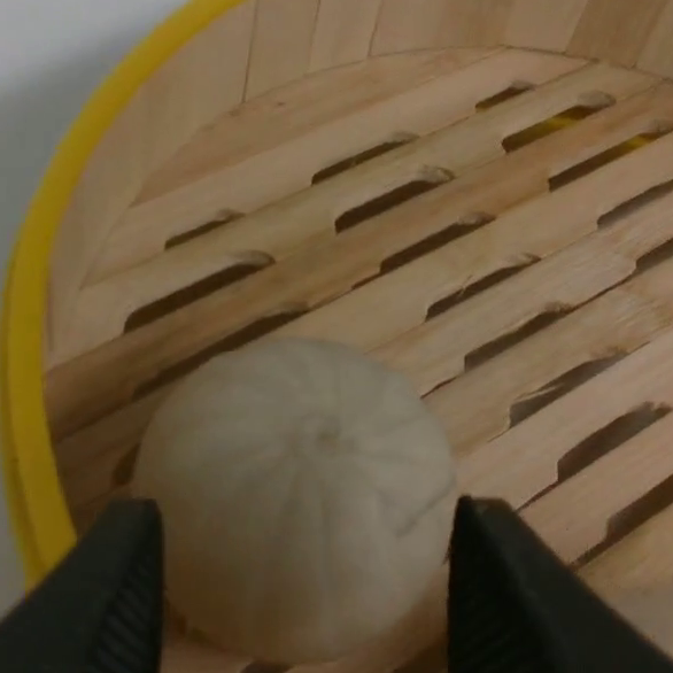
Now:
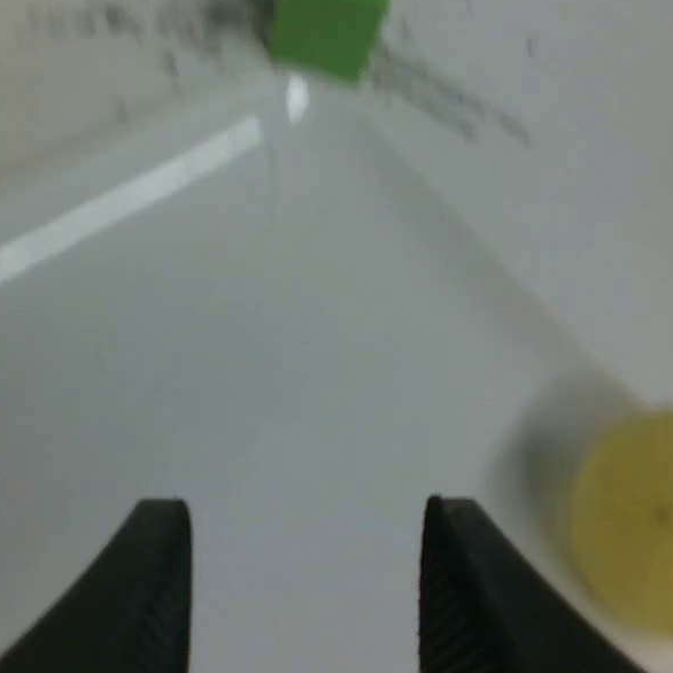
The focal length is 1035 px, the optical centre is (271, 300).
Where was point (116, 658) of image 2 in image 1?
on the gripper
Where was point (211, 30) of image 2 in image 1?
out of view
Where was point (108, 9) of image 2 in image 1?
out of view
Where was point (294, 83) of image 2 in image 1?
out of view
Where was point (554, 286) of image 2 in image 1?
out of view
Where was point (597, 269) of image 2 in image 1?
out of view
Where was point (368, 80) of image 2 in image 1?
out of view
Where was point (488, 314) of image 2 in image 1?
out of view
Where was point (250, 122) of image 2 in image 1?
out of view
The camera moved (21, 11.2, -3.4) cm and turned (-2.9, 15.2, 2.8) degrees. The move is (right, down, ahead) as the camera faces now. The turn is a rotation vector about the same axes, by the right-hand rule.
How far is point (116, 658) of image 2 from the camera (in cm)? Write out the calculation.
Match in image 1: it moves with the camera, so can't triangulate
Estimated depth ~ 8.8 cm
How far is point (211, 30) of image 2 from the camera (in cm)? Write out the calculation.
Match in image 1: out of view, so can't triangulate
Estimated depth ~ 34.0 cm
